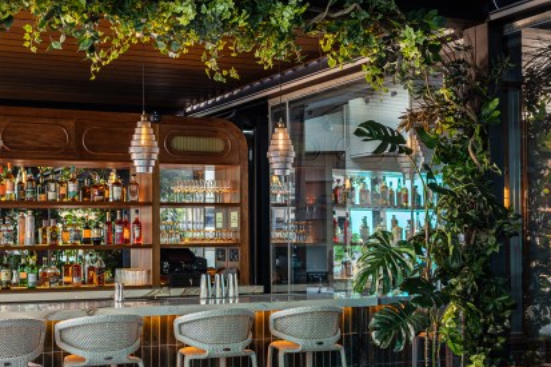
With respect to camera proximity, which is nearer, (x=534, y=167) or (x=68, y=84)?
(x=534, y=167)

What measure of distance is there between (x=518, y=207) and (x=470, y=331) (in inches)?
35.6

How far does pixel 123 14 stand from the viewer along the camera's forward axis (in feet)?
15.2

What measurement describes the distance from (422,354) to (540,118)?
2.01 meters

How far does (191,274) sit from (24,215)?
190cm

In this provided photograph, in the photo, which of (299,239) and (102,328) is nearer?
(102,328)

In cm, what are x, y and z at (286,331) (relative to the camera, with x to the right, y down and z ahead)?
(7, 104, 604)

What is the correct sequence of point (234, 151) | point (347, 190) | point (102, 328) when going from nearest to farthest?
point (102, 328), point (347, 190), point (234, 151)

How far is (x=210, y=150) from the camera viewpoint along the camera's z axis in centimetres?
941

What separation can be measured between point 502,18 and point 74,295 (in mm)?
4742

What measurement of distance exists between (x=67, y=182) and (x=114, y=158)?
1.88 ft

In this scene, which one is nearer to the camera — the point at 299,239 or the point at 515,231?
the point at 515,231

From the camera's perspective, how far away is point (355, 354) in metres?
6.95

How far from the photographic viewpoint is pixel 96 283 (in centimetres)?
898

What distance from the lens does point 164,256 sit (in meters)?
9.16

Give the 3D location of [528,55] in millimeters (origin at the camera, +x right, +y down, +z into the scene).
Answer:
(1658, -836, 5775)

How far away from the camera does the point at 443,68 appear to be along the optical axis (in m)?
5.96

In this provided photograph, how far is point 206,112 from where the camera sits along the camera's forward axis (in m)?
10.4

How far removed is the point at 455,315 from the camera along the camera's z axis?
219 inches

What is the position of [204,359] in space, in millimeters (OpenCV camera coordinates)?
(-525, 1307, 6365)

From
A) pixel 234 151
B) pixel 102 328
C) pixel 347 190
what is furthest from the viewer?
pixel 234 151

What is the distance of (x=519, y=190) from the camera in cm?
575

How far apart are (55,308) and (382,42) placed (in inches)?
109
